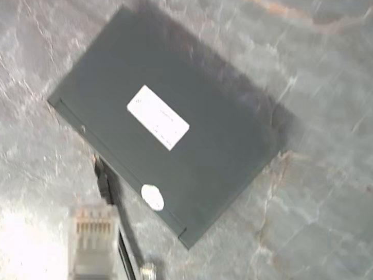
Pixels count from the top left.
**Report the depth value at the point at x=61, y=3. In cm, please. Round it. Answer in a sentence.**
From where the picture was taken, the point at x=61, y=3 is about 31 cm away.

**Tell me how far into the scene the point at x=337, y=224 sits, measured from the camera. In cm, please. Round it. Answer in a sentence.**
From the viewpoint of this photo, the point at x=337, y=224 is 29 cm away.

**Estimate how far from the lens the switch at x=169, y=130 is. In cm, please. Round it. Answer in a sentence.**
The switch at x=169, y=130 lies at roughly 27 cm from the camera.

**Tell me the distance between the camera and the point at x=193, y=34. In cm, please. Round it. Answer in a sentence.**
The point at x=193, y=34 appears at a camera distance of 30 cm.

